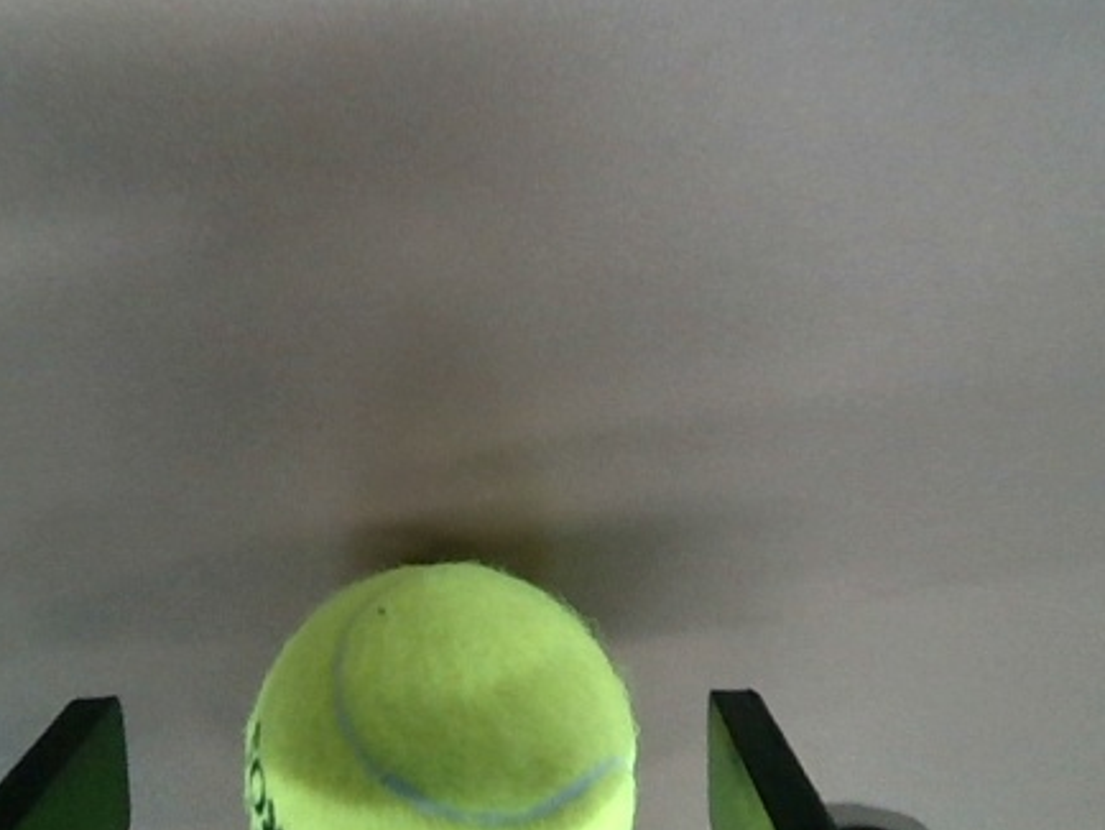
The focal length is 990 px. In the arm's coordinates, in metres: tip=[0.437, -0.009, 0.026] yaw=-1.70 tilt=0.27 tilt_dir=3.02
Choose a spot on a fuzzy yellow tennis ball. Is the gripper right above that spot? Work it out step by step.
Fuzzy yellow tennis ball: at (440, 736)
Spot straight below the gripper: (418, 711)
Gap right in the picture ≈ 0.004 m
Gap up in the picture ≈ 0.005 m (measured parallel to the ground, though from here the point appears below the landing spot)
Picture right, in the arm's axes = (cos(yaw), sin(yaw)) = (cos(-1.70), sin(-1.70)) = (-0.129, -0.992)
Picture up, in the arm's axes = (-sin(yaw), cos(yaw)) = (0.992, -0.129)
Move = gap right × picture right + gap up × picture up = 0.004 × (-0.129, -0.992) + 0.005 × (0.992, -0.129) = (0.004, -0.005) m
Goal = tip + move = (0.437, -0.009) + (0.004, -0.005) = (0.441, -0.014) m
Distance to move = √(0.004² + (-0.005)²) = 0.006 m
Lined up (within 0.02 m)? 0.006 < 0.02, so yes
